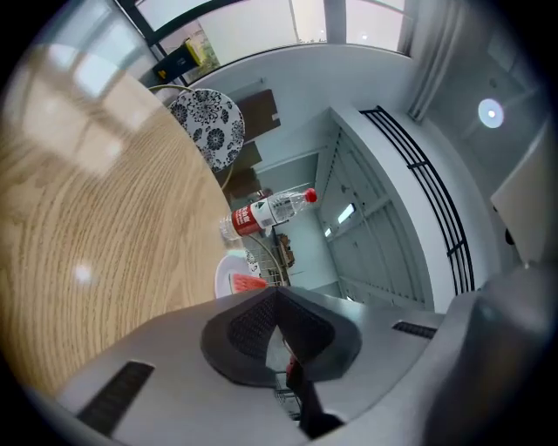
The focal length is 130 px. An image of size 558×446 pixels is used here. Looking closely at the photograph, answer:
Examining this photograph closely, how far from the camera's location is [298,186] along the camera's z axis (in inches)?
174.43

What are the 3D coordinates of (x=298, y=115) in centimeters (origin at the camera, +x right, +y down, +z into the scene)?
(40.2, -198.3, 201.0)

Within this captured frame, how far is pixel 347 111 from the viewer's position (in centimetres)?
182.7

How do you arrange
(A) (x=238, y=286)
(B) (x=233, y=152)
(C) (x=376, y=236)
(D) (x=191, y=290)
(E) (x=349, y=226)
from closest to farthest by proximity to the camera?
(D) (x=191, y=290), (A) (x=238, y=286), (B) (x=233, y=152), (C) (x=376, y=236), (E) (x=349, y=226)

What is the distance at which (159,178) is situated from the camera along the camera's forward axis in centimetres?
14.5

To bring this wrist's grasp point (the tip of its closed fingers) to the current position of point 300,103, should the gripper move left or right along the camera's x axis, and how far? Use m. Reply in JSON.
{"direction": "right", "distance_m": 0.398}

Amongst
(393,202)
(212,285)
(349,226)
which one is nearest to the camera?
(212,285)

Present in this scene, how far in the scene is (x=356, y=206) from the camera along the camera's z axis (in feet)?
9.03

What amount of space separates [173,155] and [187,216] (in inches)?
4.68

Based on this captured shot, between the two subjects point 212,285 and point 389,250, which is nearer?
point 212,285

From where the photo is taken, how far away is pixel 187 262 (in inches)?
6.22

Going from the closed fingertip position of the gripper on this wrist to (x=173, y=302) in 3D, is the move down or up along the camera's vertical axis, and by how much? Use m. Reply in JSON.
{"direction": "down", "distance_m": 0.036}

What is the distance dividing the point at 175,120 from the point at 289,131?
2.70m

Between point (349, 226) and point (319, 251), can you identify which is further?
point (319, 251)

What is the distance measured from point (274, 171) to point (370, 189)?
236.6 centimetres

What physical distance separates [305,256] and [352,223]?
1.95 m

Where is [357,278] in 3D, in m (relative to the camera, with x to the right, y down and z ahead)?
(2.612, 1.813, 3.711)

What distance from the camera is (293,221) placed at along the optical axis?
4851 mm

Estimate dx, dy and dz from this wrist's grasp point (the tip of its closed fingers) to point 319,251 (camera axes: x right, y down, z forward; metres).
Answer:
(1.465, 0.932, 4.243)

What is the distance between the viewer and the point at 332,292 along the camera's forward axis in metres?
3.95

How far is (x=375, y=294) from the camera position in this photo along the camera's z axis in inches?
96.80

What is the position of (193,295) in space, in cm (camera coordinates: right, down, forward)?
(-11.0, 9.6, 14.3)

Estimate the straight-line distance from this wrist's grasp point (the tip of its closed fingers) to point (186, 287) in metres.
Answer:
0.13

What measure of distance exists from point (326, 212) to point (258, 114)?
425.5 centimetres

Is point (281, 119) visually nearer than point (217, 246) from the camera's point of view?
No

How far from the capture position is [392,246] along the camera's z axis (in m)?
1.92

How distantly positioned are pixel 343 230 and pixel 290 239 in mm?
1832
